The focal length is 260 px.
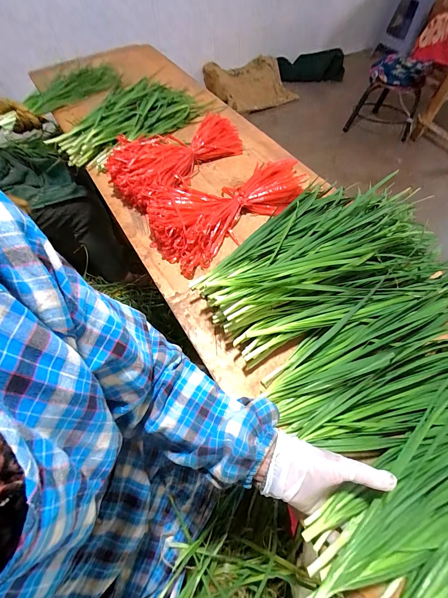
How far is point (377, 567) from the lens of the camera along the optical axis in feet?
0.865

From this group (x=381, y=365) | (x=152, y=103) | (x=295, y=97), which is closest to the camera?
(x=381, y=365)

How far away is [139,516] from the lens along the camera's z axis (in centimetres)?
37.7

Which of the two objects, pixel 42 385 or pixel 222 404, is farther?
pixel 222 404

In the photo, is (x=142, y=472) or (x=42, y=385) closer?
(x=42, y=385)

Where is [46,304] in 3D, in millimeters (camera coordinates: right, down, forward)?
(-125, 4, 182)

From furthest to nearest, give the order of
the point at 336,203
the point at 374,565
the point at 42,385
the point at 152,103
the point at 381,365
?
the point at 152,103, the point at 336,203, the point at 381,365, the point at 374,565, the point at 42,385

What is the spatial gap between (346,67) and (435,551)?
2360mm

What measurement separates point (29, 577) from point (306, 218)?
554 mm

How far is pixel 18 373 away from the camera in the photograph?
0.163 metres

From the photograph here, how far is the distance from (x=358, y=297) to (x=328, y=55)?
6.990 ft

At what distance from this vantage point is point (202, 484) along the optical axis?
18.91 inches

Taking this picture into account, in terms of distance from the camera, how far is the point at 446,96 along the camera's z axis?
67.39 inches

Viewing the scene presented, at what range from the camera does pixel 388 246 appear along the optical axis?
0.447 m

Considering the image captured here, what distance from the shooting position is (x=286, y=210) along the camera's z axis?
0.524m

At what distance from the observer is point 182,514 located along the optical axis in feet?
1.589

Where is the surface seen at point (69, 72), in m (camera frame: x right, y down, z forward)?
(-0.492, -0.719, 0.823)

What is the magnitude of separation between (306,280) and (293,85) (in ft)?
7.171

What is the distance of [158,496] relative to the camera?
0.485m

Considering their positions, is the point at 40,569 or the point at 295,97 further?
the point at 295,97

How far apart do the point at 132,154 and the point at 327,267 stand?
45.8 centimetres

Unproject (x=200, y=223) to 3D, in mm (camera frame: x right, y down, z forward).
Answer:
(-44, -143, 489)

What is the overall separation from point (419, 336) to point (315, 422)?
0.217 m
